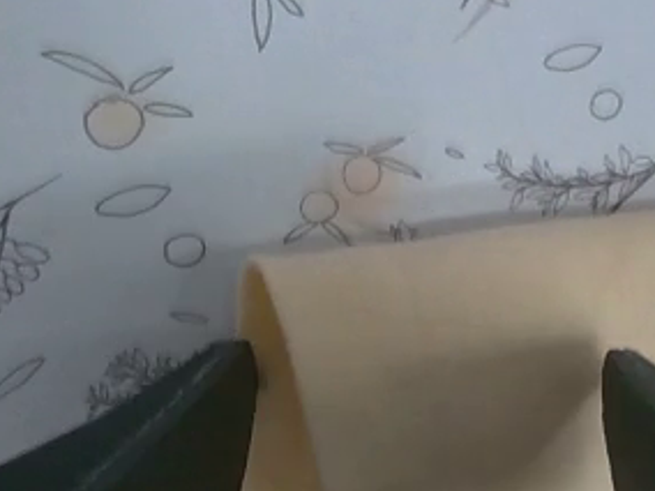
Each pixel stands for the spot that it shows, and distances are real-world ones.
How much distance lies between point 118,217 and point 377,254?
41mm

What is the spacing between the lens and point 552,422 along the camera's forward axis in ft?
0.510

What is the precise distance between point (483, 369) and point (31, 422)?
0.073m

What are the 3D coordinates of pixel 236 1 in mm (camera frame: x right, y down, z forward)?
(-14, -38, 143)

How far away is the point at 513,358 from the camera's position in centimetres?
15.0

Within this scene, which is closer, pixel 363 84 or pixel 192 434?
pixel 192 434

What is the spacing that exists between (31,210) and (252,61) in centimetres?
4.1

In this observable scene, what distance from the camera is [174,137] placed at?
145 mm

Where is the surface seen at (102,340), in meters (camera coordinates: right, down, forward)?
(-0.036, 0.015, 0.150)

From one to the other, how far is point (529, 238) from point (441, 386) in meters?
0.030

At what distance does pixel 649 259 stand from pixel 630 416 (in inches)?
1.68

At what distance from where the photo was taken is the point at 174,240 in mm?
149

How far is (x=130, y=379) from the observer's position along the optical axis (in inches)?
6.00

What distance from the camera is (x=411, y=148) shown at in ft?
0.508

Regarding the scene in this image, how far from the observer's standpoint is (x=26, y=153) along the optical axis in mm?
141

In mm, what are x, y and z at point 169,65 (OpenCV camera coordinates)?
(-24, -28, 142)

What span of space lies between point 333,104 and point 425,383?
4.8 centimetres

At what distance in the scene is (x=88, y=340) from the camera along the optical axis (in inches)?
5.88

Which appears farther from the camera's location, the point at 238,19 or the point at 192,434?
the point at 238,19

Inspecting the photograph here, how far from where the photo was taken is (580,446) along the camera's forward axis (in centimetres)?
15.8

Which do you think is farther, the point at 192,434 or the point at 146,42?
the point at 146,42
